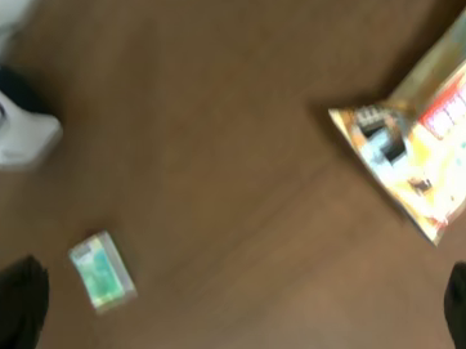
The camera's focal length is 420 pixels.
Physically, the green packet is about 0.089 meters in length.
